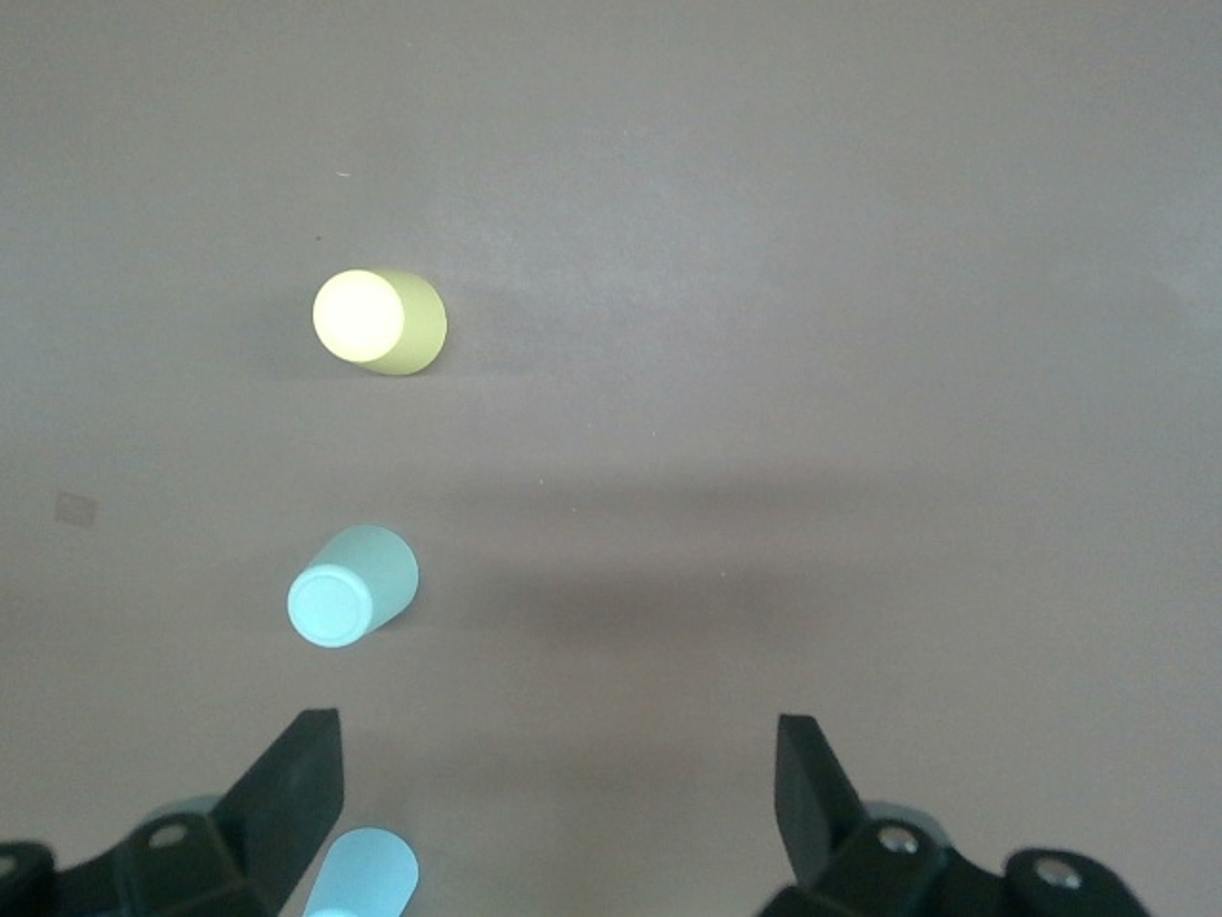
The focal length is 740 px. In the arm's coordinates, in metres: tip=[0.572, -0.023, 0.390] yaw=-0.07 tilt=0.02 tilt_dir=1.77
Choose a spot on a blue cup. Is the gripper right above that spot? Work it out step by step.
Blue cup: at (363, 577)
Spot straight below the gripper: (598, 488)
Gap right in the picture ≈ -0.154 m
Gap up in the picture ≈ -0.048 m
Picture right, in the arm's axes = (cos(yaw), sin(yaw)) = (cos(-0.07), sin(-0.07)) = (0.998, -0.070)
Picture up, in the arm's axes = (-sin(yaw), cos(yaw)) = (0.070, 0.998)
Move = gap right · picture right + gap up · picture up = -0.154 · (0.998, -0.070) + (-0.048) · (0.070, 0.998) = (-0.157, -0.037) m
Target = tip + move = (0.572, -0.023) + (-0.157, -0.037) = (0.415, -0.060) m
Distance to move = √((-0.157)² + (-0.037)²) = 0.161 m
Lined up (within 0.02 m)? 0.161 ≥ 0.02, so no
